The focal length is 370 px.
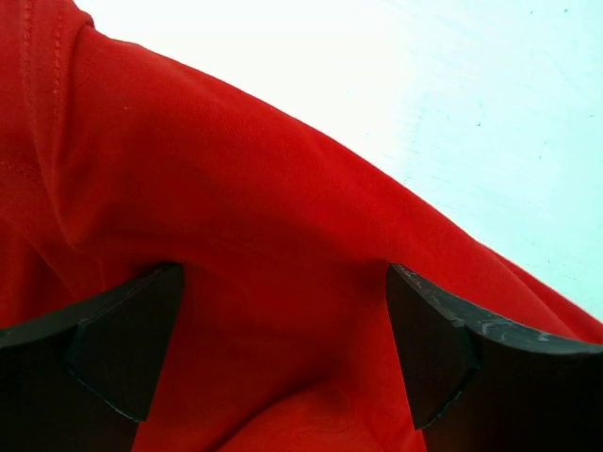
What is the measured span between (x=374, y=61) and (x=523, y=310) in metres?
0.14

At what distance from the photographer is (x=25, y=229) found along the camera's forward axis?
12.5 centimetres

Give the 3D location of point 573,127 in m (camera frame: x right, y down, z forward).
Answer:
(0.147, -0.054, 0.193)

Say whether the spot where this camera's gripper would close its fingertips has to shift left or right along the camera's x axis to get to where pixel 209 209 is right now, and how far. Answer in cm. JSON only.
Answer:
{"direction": "left", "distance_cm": 2.5}

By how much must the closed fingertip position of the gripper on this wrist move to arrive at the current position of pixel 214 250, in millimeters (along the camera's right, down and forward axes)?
(-25, -9, -7)

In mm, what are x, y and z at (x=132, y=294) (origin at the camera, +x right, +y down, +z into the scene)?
(-48, 19, 108)

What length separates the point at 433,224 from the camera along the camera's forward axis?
0.540 feet

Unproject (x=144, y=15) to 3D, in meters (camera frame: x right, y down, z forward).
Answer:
(-0.054, -0.077, 0.132)

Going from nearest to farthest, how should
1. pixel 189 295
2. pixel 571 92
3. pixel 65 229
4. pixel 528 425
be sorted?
1. pixel 528 425
2. pixel 65 229
3. pixel 189 295
4. pixel 571 92

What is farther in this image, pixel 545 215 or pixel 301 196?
pixel 545 215

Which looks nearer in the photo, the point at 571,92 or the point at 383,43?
the point at 383,43

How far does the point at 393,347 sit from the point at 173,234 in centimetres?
10.8

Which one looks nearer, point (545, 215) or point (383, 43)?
point (383, 43)

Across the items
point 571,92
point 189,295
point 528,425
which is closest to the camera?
point 528,425

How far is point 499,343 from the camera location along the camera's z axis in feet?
0.22

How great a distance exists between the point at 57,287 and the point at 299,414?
113 mm

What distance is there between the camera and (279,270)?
0.485 ft

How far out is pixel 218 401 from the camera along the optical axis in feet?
0.51

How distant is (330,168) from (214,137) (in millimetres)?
47

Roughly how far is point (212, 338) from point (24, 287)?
0.07 metres

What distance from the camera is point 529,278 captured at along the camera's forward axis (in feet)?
0.63

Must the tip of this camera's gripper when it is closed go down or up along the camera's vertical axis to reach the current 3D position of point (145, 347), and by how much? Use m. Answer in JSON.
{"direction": "down", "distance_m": 0.021}

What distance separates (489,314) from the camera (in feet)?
0.30

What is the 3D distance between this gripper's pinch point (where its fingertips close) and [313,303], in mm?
20

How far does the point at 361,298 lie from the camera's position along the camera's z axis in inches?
6.35

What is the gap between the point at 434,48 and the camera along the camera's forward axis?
0.536 ft
